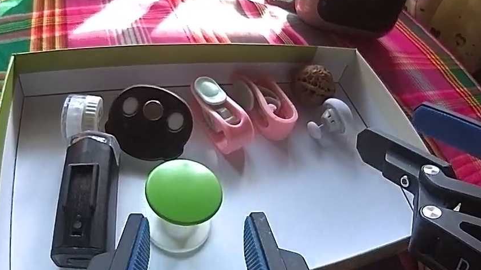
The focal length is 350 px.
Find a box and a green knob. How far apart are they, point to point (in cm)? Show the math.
Box: at (328, 205), depth ~ 19.5 cm
Green knob: at (182, 190), depth ~ 15.1 cm
Difference across the image ~ 8.6 cm
Depth difference = 19.5 - 15.1 = 4.4 cm
Total distance = sqrt(difference across the image**2 + depth difference**2) = sqrt(8.6**2 + 4.4**2) = 9.7 cm
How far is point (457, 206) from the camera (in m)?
0.11
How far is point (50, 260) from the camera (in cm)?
14.8
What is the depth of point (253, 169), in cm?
20.4
